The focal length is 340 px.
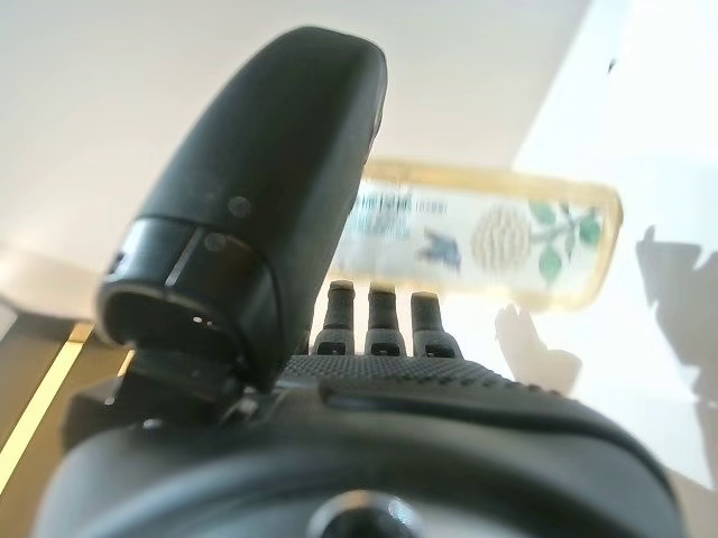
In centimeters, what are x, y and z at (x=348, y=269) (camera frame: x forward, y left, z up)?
(17.6, -0.9, -0.1)

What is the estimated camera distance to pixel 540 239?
163 mm

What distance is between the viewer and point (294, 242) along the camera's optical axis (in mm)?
62

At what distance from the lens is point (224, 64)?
0.245 meters

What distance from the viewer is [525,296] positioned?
0.168 m

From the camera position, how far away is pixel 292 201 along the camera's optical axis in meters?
0.062

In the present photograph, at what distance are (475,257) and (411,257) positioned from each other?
3.1 centimetres

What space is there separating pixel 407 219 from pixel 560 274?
7.8 cm

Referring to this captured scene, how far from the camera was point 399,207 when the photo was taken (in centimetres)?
16.8

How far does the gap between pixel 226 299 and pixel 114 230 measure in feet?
1.490

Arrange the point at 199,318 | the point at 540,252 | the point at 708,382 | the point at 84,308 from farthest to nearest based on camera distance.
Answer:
1. the point at 84,308
2. the point at 540,252
3. the point at 708,382
4. the point at 199,318

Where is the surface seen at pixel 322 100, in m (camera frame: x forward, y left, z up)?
(0.071, 0.002, 0.035)

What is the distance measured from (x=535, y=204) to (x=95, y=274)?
22.98 inches

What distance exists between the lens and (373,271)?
17.4 cm

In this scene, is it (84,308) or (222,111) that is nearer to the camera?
(222,111)

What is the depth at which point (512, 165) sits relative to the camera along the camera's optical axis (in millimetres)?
266

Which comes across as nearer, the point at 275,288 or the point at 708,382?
the point at 275,288

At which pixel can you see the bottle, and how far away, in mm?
(494, 247), 166 mm
